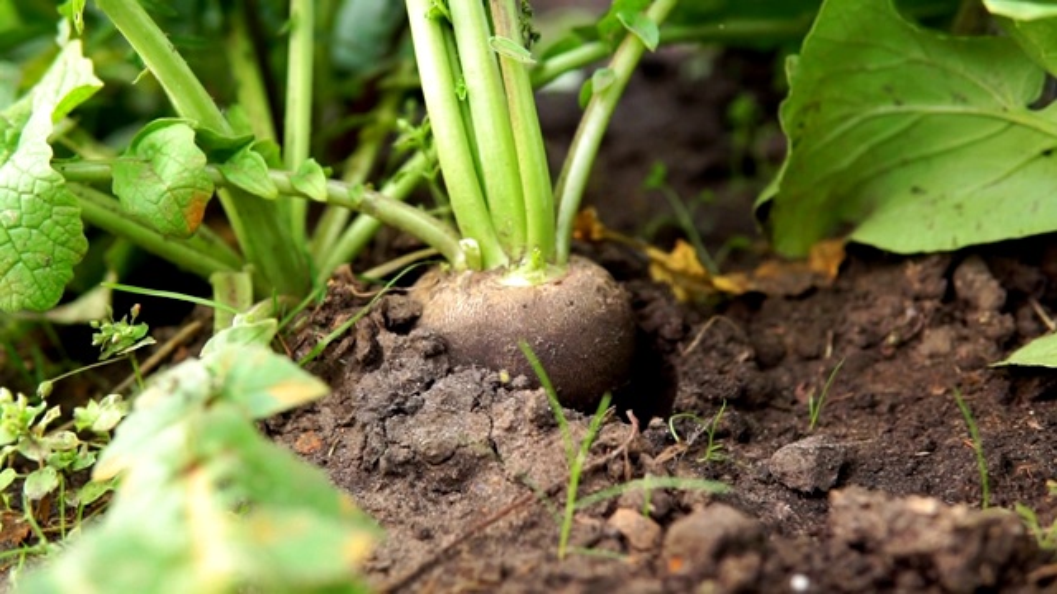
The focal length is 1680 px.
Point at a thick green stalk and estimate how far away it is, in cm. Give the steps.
Position in the image: (677, 35)
Endpoints: (532, 71), (810, 18)
Size in the image = √((810 - 532)² + (71 - 18)²) = 283 px
Real size ≈ 13.8 cm
Distance from the camera = focal length · real size / size in the image = 1680 · 13.8 / 283 = 81.9 cm
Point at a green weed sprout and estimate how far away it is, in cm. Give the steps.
Position in the image: (976, 449)
Endpoints: (960, 390), (990, 505)
Size in the image = √((990 - 960)² + (505 - 390)²) = 119 px
Real size ≈ 4.2 cm
Distance from the camera = focal length · real size / size in the image = 1680 · 4.2 / 119 = 59.3 cm
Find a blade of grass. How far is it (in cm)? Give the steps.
Position in the image: (170, 296)
Endpoints: (101, 282), (238, 312)
Size in the image = √((238 - 101)² + (312 - 282)²) = 140 px
Real size ≈ 5.3 cm
Distance from the camera = focal length · real size / size in the image = 1680 · 5.3 / 140 = 63.6 cm
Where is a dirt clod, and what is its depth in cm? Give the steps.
Position in the image: (714, 546)
Endpoints: (664, 548), (765, 545)
Size in the image = √((765 - 664)² + (548 - 545)²) = 101 px
Real size ≈ 3.0 cm
Distance from the camera = focal length · real size / size in the image = 1680 · 3.0 / 101 = 49.9 cm
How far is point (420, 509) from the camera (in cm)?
58.1
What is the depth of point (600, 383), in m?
0.639
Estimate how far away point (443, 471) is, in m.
0.593
